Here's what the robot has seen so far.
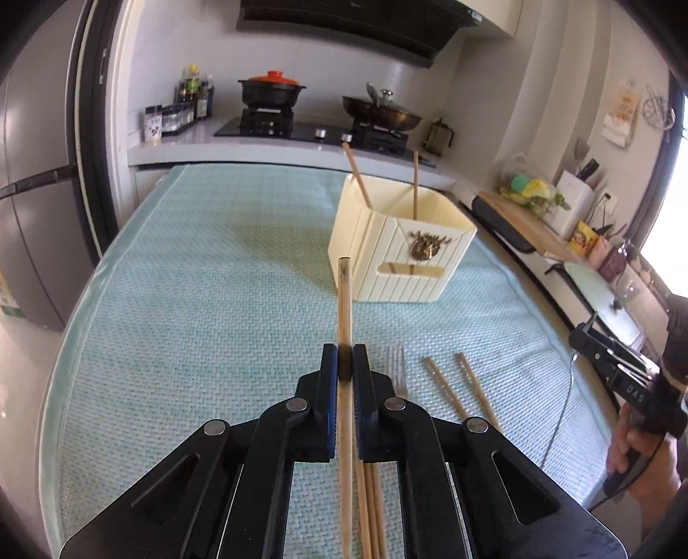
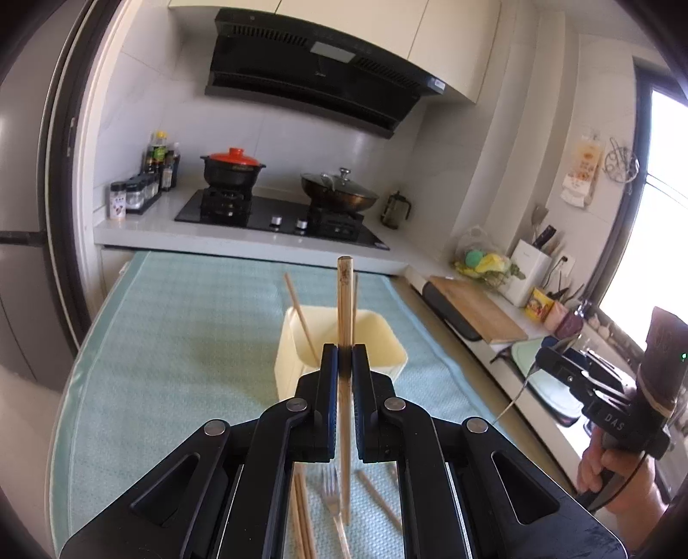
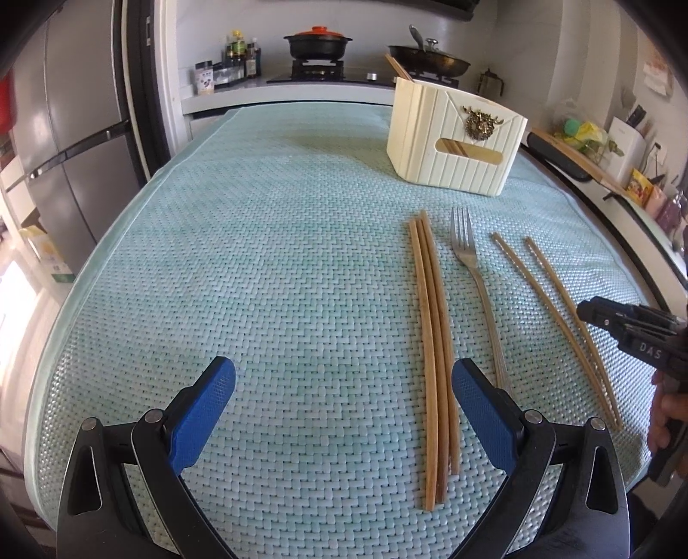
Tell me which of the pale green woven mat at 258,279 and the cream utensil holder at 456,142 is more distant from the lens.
The cream utensil holder is deeper.

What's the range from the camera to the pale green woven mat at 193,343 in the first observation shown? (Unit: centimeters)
Somewhere near 24.0cm.

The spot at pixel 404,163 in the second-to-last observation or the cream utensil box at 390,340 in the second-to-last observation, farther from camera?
I think the spot at pixel 404,163 in the second-to-last observation.

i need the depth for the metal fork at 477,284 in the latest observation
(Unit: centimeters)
19.6cm.

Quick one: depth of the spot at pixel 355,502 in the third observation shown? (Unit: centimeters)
9.7cm or so.

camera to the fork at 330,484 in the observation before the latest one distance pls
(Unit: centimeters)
Around 27.4cm.

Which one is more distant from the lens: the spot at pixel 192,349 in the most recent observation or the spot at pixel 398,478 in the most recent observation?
The spot at pixel 192,349 in the most recent observation, it's more distant.

